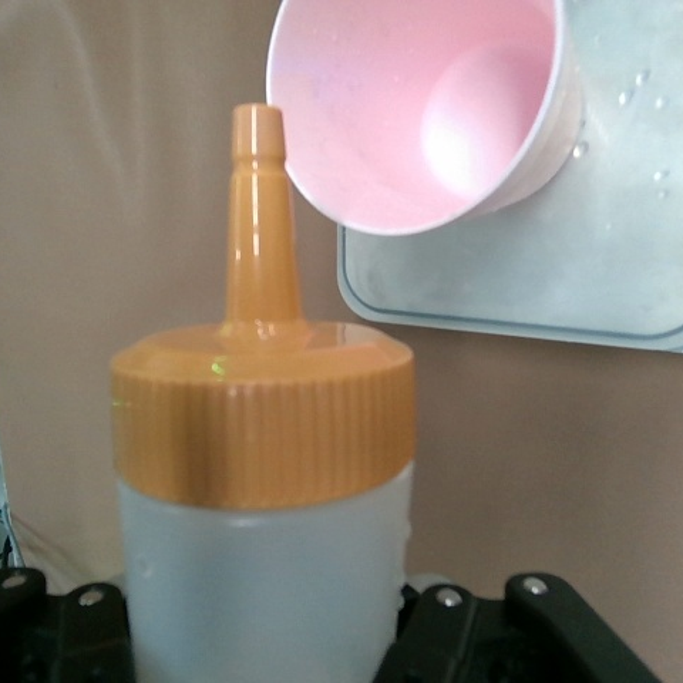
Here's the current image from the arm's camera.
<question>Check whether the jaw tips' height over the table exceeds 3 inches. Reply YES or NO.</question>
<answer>YES</answer>
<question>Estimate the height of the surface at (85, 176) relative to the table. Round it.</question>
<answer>0 inches</answer>
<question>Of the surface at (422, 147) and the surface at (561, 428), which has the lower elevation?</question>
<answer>the surface at (561, 428)</answer>
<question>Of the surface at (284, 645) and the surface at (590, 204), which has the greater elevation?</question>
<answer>the surface at (284, 645)</answer>
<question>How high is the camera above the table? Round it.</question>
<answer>10 inches</answer>
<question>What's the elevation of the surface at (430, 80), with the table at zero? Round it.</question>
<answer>2 inches</answer>
